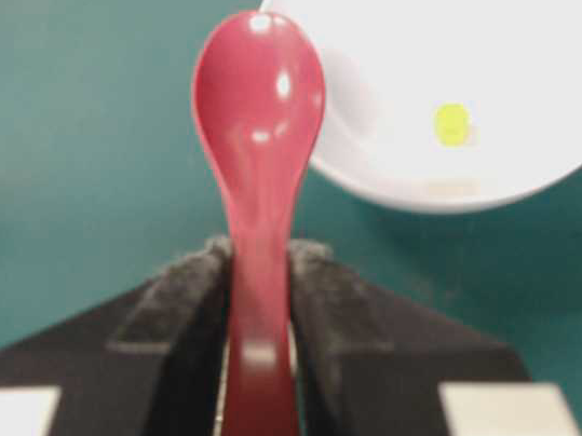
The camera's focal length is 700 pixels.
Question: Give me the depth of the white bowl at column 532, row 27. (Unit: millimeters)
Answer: 332

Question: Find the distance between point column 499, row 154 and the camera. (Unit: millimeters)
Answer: 311

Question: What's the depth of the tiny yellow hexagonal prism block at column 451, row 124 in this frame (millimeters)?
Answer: 314

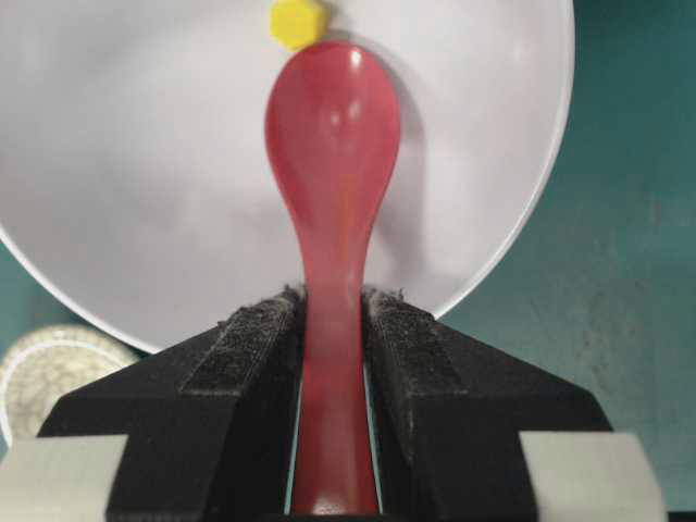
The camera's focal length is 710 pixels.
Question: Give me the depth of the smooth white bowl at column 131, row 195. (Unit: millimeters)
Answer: 198

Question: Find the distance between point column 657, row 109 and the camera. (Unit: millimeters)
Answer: 215

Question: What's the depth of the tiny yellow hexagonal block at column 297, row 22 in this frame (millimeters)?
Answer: 194

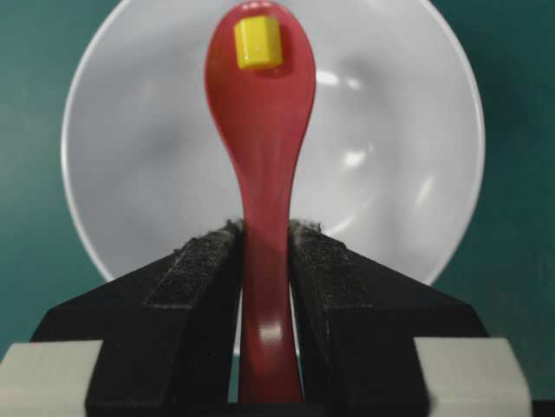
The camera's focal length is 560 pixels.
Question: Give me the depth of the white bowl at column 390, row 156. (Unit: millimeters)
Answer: 241

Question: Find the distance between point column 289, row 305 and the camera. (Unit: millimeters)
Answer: 154

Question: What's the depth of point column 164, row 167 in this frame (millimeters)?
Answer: 245

